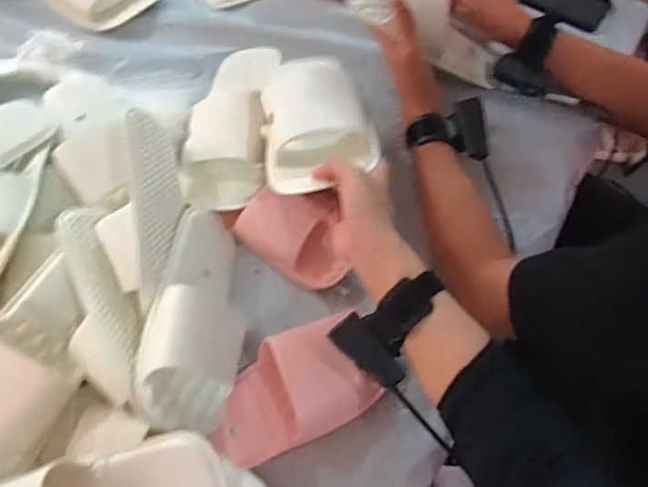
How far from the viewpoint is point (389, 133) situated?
0.652 m

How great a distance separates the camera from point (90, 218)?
0.541 metres

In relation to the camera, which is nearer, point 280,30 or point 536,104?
point 536,104

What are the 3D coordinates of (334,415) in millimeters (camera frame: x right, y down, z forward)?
(13, 163, 512)

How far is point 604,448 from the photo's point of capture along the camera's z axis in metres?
0.437

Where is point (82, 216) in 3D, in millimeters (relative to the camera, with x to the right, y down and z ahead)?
(-231, -27, 545)

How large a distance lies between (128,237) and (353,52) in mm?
395

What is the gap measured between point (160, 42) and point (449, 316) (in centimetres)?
57.4

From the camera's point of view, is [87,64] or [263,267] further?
[87,64]

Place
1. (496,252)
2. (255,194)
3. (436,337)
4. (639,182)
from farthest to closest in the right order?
(639,182), (255,194), (496,252), (436,337)

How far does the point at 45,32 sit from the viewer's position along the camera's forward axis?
74.3 centimetres

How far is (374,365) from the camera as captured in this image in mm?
449

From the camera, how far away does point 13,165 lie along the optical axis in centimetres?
61.2

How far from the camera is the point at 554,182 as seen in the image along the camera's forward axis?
618 mm

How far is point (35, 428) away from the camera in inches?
19.28

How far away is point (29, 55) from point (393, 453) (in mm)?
656

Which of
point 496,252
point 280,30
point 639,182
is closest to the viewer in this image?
point 496,252

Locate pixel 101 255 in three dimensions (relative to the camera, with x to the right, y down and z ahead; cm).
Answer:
(-20.9, 1.1, 53.3)

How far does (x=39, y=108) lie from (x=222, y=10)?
0.289 metres

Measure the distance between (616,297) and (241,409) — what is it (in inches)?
14.01

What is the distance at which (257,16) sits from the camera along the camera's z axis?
30.46 inches

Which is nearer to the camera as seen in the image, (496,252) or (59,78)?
(496,252)

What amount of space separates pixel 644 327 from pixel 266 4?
2.146ft
